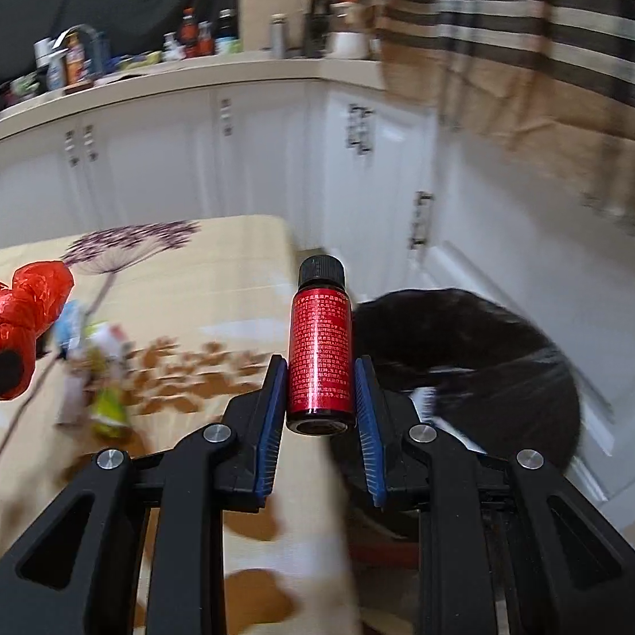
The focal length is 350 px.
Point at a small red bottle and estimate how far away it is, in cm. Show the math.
Location: (319, 357)
Endpoints: (289, 345), (353, 345)
Span in pixels = 353 - 289 = 64 px
Physical span ~ 2.2 cm
Depth = focal length * physical span / span in pixels = 350 * 2.2 / 64 = 12.0 cm
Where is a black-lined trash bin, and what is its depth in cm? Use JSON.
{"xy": [482, 345], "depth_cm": 39.8}
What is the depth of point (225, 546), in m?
0.127
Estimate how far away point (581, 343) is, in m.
0.336
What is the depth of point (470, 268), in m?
0.540
